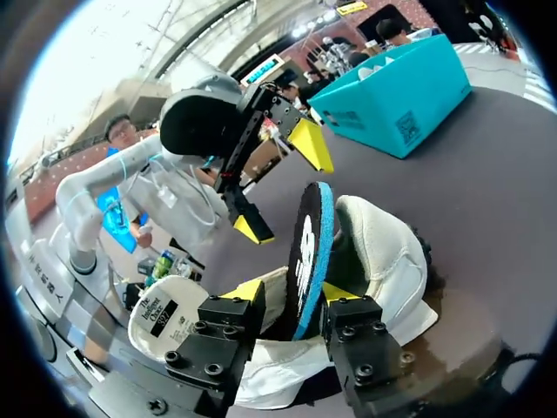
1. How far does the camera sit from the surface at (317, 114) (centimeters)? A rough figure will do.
About 132 cm.
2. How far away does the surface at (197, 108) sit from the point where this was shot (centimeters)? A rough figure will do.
That's 13 cm.
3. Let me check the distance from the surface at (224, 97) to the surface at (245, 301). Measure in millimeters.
About 181 mm apart.
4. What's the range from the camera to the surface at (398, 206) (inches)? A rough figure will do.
8 in, roughly.
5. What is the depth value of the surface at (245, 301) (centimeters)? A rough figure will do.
It's 8 cm away.
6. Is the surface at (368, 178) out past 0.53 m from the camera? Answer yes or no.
no
